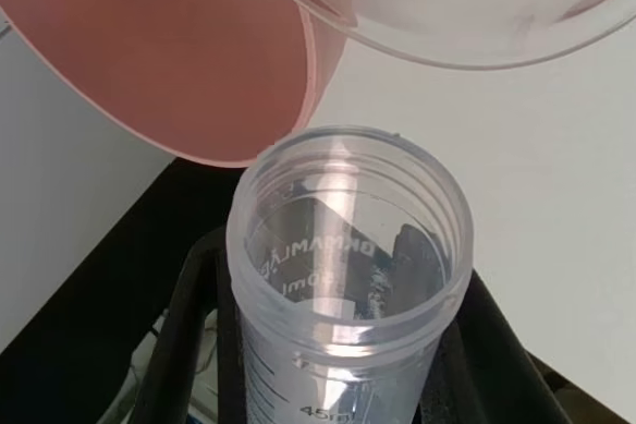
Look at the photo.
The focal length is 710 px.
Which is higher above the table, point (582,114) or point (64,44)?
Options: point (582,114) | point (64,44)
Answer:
point (64,44)
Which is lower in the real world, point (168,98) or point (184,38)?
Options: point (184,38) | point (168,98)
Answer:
point (184,38)
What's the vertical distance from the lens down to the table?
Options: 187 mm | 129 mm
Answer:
187 mm
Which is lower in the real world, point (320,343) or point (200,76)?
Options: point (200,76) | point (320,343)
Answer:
point (200,76)
